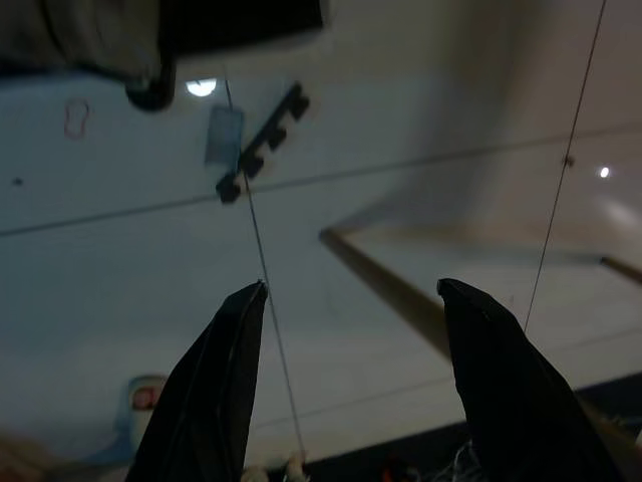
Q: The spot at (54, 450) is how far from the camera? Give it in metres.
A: 0.869
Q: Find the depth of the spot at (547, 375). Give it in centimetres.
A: 7.8
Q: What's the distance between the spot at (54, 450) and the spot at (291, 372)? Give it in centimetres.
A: 53.1
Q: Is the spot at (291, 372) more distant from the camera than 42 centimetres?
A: Yes
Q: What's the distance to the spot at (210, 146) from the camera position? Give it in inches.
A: 25.0
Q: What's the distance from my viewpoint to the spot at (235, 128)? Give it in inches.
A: 24.8
